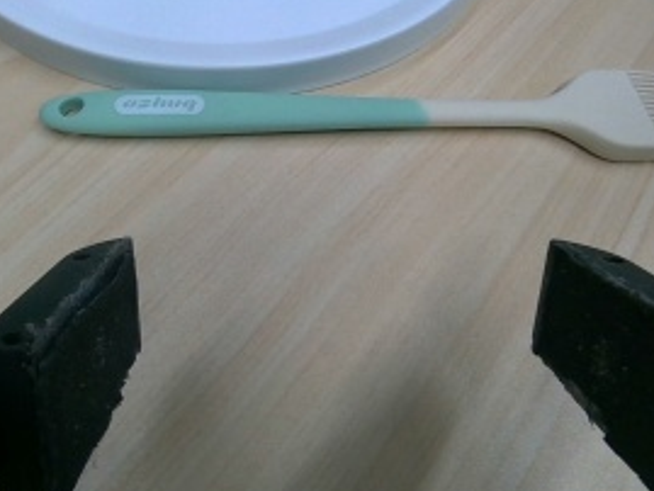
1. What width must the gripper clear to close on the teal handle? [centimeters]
1.1 cm
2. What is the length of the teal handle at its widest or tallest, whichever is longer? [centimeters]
10.8 cm
